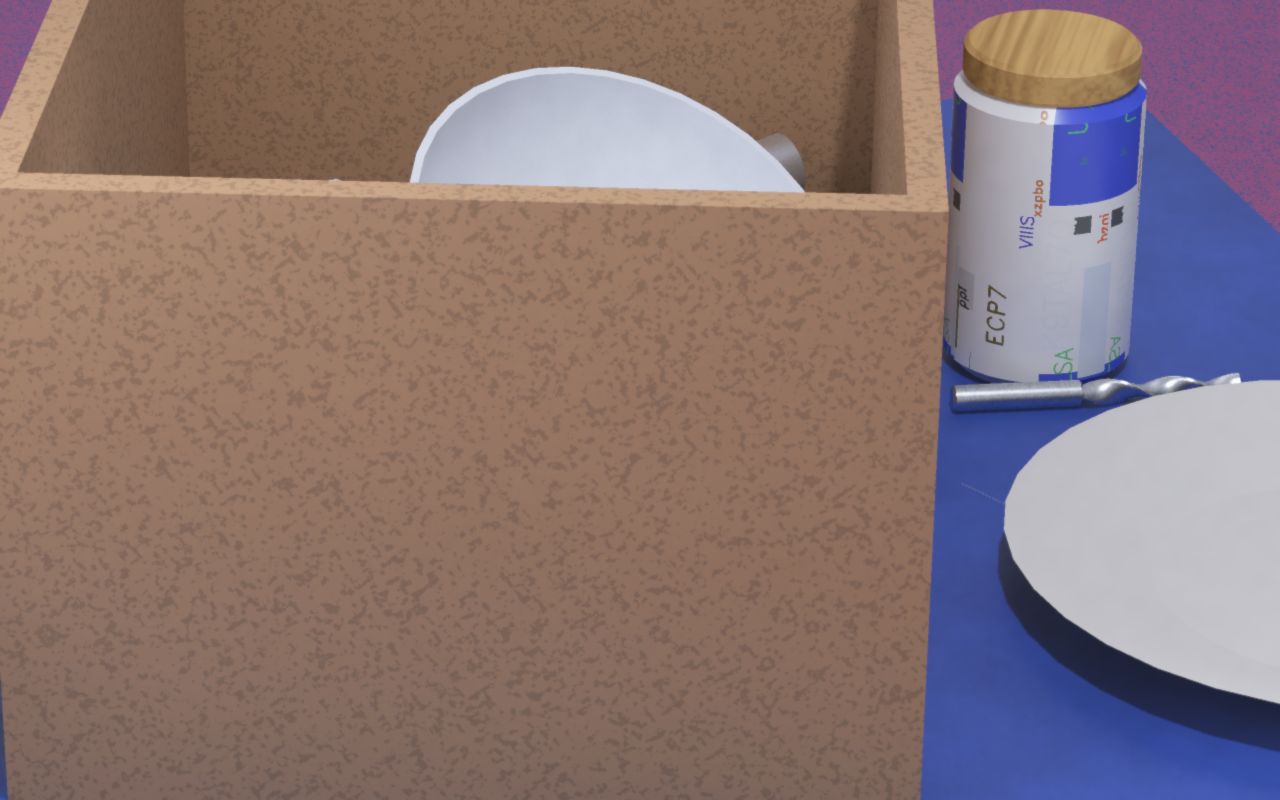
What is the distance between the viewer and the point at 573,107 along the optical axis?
1.607m

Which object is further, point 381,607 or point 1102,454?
point 1102,454

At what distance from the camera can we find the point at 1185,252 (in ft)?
5.979

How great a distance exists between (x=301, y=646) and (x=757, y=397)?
17.3 cm

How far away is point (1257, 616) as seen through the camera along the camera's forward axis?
152.9 cm

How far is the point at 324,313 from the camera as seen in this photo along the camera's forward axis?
1333 mm

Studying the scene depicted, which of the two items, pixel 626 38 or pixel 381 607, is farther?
pixel 626 38

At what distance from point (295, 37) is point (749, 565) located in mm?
430

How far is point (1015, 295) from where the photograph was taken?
5.506ft

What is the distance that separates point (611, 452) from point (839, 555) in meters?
0.081

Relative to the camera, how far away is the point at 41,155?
1.373 m

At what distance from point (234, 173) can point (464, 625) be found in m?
0.406

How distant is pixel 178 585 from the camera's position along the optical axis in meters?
1.377

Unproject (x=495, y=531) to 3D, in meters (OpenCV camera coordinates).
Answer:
(-0.046, 0.042, 1.364)

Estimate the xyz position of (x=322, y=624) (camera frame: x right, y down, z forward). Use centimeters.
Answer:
(-10.2, 7.2, 138.2)

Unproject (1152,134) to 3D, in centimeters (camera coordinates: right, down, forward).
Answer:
(23.1, -12.0, 193.8)

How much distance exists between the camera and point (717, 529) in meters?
1.361

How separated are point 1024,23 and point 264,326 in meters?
0.457

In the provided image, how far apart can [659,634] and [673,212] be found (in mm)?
148

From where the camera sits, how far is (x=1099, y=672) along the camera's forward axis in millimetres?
1500

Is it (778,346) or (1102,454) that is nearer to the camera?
(778,346)
